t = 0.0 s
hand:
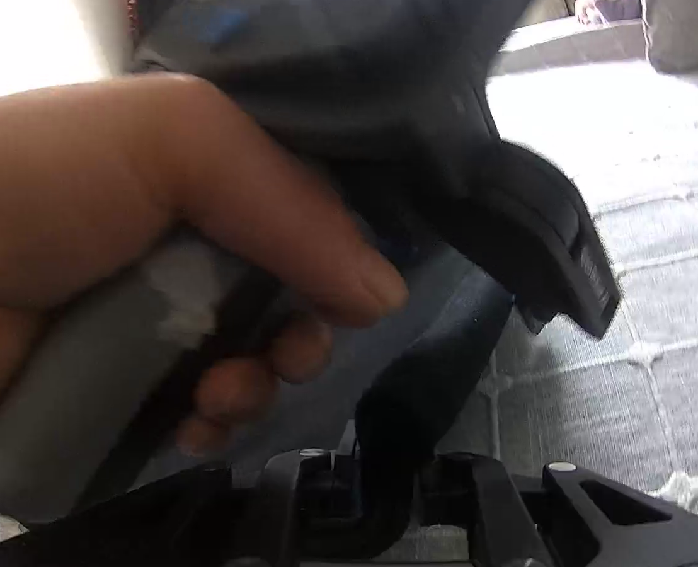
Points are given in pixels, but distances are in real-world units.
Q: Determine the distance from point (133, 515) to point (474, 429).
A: around 0.146 m
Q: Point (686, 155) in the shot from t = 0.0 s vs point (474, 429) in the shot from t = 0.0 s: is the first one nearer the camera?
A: no
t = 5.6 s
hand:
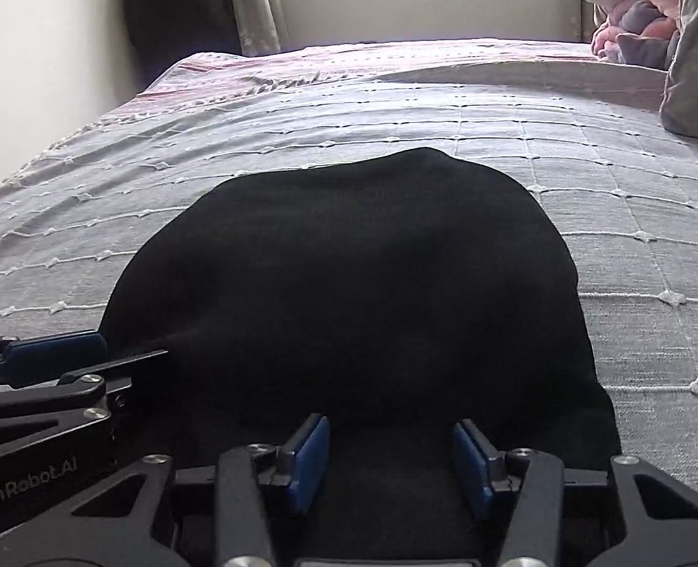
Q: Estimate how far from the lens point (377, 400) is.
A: around 0.128 m
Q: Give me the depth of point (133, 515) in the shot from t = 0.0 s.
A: around 0.065 m
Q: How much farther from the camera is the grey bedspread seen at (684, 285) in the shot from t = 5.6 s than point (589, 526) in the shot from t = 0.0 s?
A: 0.103 m
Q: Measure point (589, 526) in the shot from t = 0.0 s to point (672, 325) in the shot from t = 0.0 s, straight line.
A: around 0.158 m
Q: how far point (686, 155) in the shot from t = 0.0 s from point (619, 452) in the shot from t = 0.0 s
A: around 0.271 m
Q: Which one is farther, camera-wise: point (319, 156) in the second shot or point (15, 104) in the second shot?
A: point (15, 104) in the second shot
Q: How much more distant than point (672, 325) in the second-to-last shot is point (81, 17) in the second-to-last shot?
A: around 1.518 m
